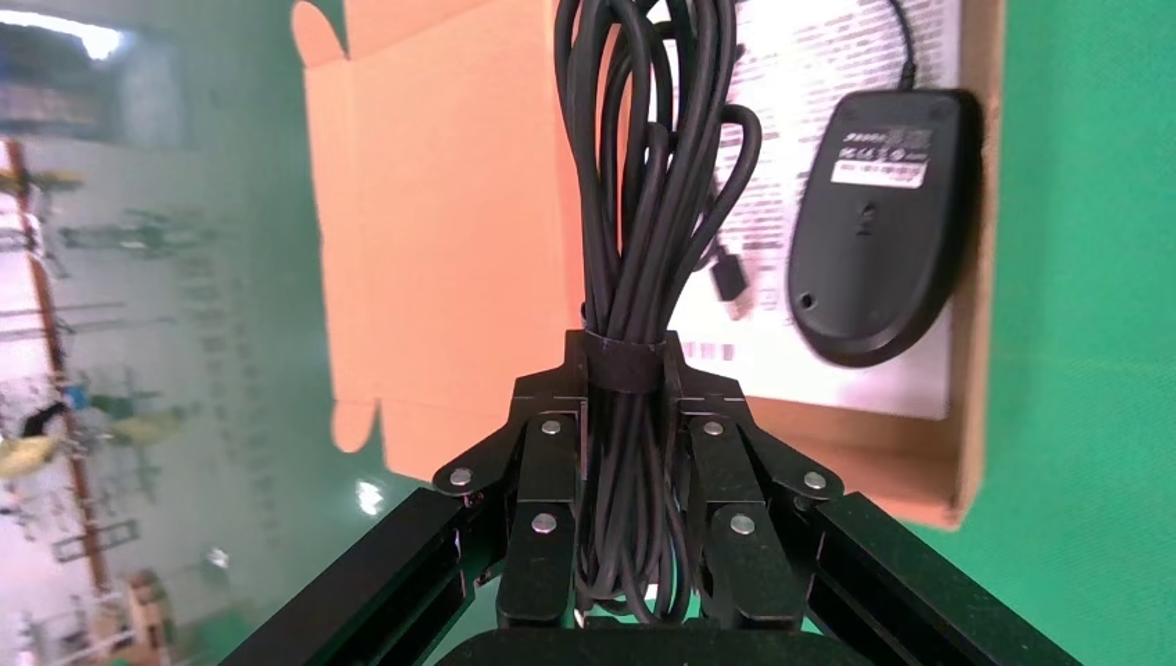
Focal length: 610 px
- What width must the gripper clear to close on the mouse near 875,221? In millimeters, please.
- My estimate is 62mm.
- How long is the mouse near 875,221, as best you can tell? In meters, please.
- 0.107m.
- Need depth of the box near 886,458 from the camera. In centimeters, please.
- It's about 25.1cm away.
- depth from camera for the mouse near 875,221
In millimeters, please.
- Looks like 232mm.
